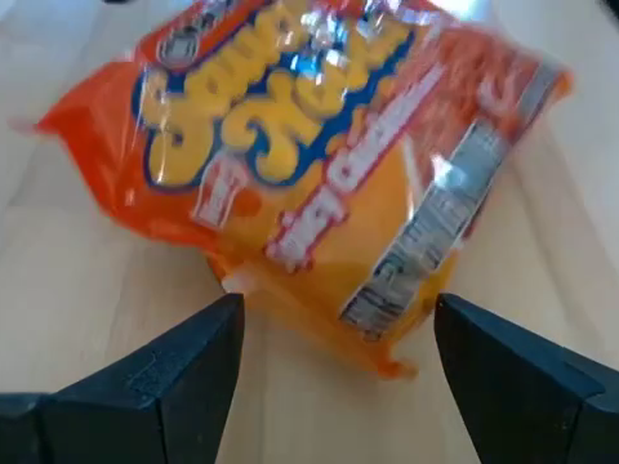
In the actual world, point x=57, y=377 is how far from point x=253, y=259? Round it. 7 cm.
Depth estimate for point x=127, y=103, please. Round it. 11 cm.
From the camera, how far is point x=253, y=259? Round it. 11 cm.
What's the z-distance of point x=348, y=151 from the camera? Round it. 11 cm.
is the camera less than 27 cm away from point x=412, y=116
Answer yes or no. Yes.
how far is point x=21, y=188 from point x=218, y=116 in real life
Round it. 9 cm.
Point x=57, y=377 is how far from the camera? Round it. 11 cm.
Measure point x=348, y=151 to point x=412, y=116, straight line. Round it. 2 cm.
